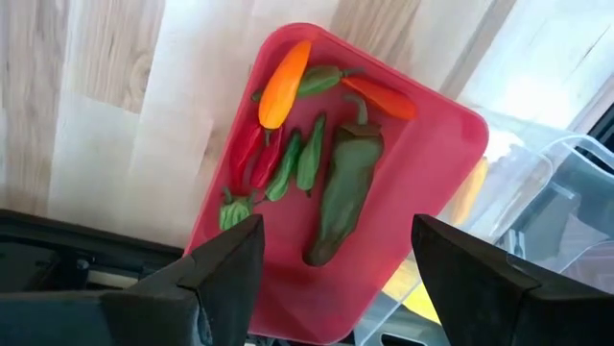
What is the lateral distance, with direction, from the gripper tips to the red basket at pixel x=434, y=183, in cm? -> Right 6.3 cm.
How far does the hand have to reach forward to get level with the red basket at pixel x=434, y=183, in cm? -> 7.5 cm.
